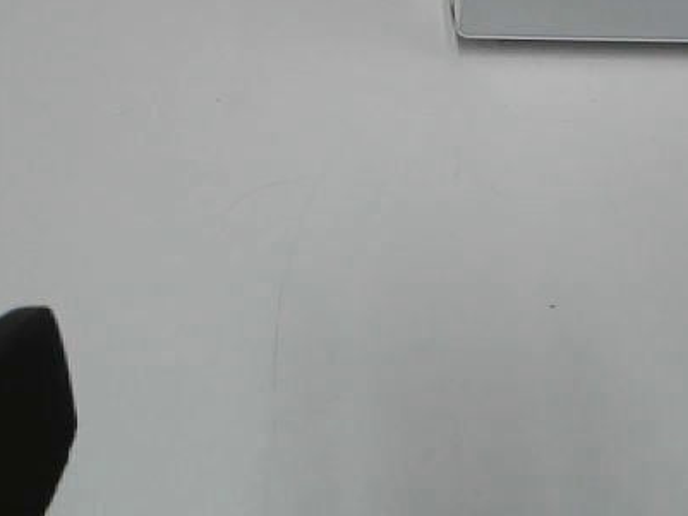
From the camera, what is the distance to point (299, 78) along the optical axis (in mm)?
517

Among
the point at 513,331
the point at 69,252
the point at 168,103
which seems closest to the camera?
the point at 513,331

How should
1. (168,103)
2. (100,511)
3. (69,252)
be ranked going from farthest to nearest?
(168,103)
(69,252)
(100,511)

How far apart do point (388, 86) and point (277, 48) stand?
0.258ft

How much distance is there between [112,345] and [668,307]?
0.268 meters

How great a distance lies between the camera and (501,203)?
45.6 cm

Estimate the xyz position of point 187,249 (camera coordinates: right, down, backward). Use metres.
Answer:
(-0.080, -0.005, -0.443)

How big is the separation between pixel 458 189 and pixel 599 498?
0.176m

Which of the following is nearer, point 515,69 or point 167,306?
point 167,306

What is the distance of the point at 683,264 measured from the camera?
1.405 feet

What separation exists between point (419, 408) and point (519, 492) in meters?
0.056

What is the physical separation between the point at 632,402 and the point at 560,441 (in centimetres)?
4.0

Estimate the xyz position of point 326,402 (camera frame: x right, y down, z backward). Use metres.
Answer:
(-0.007, 0.064, -0.391)

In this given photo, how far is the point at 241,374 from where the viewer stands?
401 mm

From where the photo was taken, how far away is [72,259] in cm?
44.1

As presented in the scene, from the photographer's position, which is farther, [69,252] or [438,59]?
[438,59]

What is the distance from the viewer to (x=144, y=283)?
0.432 metres

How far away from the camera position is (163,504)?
368mm

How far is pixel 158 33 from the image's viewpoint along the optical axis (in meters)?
0.545

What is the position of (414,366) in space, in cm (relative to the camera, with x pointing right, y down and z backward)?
(3.3, 5.0, -40.0)

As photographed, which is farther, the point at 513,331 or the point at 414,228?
the point at 414,228

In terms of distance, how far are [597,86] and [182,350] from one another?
291mm

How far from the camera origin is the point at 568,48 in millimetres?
527
